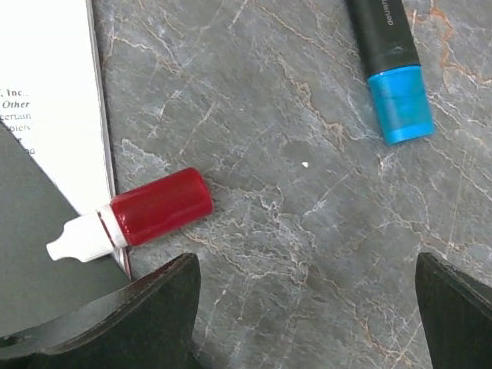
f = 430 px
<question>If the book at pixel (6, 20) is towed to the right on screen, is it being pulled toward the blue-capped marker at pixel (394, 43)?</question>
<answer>Yes.</answer>
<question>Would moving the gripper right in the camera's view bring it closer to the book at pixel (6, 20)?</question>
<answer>No.</answer>
